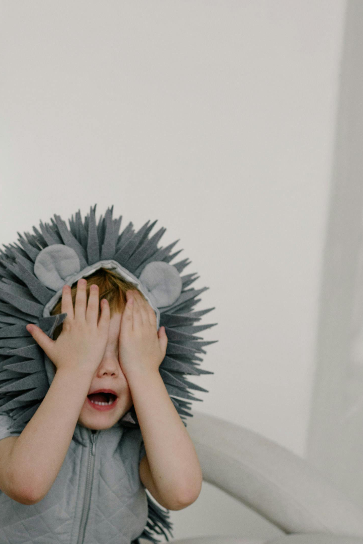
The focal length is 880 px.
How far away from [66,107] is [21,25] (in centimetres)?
20

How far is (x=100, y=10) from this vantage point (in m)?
1.78

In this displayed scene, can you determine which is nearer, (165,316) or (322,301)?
(165,316)

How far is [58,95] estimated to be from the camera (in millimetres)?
1840

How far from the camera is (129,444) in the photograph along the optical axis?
45.0 inches

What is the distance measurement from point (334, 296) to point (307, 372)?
0.55ft

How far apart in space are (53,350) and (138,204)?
81 centimetres

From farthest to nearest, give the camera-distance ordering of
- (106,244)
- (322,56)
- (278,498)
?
(322,56) → (278,498) → (106,244)

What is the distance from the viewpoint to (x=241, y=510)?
6.01 feet

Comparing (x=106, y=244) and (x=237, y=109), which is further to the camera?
(x=237, y=109)

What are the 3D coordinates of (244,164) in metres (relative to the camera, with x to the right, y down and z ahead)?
(0.12, -0.20, 1.71)

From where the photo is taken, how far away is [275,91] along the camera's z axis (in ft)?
5.48

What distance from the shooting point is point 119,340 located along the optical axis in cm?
106

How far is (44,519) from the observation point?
1.08 meters

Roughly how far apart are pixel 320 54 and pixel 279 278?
0.42 meters

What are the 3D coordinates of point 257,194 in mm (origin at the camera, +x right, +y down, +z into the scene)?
(146, -147, 1713)

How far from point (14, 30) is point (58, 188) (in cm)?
34

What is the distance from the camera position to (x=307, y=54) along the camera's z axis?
1.64m

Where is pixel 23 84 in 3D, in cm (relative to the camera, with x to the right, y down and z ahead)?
(-33, -39, 187)

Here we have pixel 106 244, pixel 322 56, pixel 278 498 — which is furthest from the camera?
pixel 322 56

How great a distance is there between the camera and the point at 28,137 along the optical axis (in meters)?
1.88

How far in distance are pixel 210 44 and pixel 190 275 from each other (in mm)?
706
